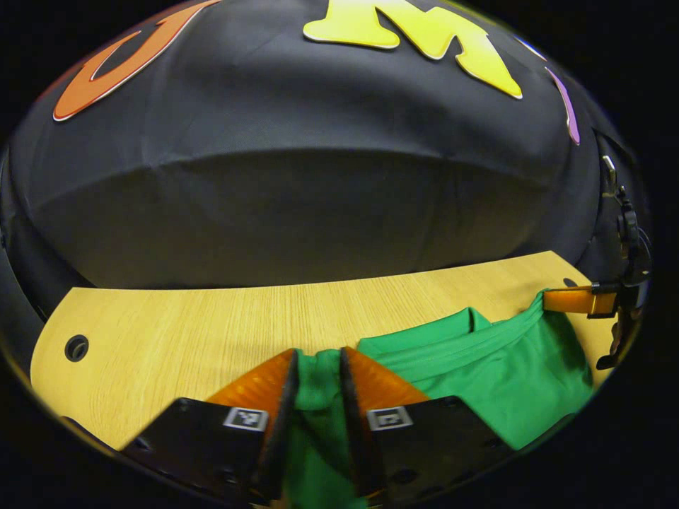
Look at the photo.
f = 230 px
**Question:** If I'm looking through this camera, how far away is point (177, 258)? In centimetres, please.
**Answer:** 21.4 centimetres

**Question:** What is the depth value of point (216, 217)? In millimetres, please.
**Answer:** 203 millimetres

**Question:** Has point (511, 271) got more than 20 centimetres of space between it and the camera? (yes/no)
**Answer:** yes

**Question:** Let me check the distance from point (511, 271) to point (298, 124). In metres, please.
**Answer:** 0.406 metres

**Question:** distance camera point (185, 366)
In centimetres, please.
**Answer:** 13.6 centimetres

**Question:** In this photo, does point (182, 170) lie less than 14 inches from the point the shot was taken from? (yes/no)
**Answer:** yes

